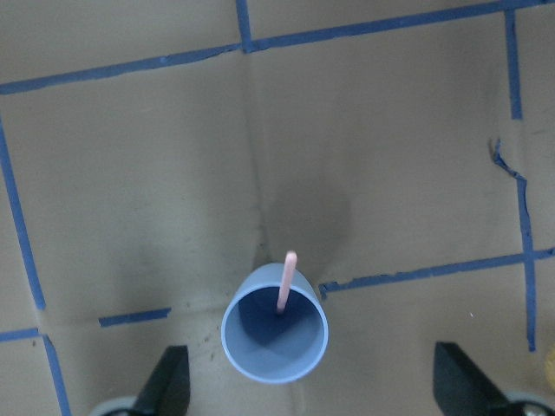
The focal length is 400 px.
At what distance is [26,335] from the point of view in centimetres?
40.2

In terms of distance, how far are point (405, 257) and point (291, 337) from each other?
13.5 cm

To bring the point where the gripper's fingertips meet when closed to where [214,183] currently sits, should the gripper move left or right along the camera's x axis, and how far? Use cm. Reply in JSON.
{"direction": "left", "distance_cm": 7.6}

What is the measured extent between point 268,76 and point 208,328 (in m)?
0.252

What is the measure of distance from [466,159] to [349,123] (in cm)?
11.7

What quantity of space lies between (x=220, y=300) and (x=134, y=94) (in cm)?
21.3

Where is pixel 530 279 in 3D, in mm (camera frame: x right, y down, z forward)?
(245, 74, 395)

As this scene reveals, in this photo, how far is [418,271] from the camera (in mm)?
393

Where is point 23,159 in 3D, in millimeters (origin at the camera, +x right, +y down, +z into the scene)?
(-245, -43, 378)

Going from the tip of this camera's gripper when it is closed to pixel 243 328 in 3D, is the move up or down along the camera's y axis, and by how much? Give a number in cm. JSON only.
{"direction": "down", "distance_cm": 4.8}

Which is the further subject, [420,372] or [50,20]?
[420,372]

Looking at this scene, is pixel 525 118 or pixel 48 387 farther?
pixel 48 387

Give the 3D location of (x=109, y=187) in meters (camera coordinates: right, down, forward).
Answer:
(-0.165, -0.017, 0.382)

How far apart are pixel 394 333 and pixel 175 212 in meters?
0.247

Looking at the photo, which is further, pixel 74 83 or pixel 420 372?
pixel 420 372

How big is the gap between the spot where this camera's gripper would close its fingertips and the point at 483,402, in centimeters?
6.7

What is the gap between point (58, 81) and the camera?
1.209 feet

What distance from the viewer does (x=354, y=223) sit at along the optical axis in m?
0.387

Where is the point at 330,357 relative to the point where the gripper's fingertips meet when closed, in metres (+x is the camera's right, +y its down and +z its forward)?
(0.038, 0.094, 0.246)

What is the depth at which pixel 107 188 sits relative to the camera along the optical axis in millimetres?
382

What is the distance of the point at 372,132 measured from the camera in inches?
14.79

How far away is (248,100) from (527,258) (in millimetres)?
311

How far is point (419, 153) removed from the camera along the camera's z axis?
1.241ft

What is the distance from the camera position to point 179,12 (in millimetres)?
361

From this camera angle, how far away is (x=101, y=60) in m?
0.366
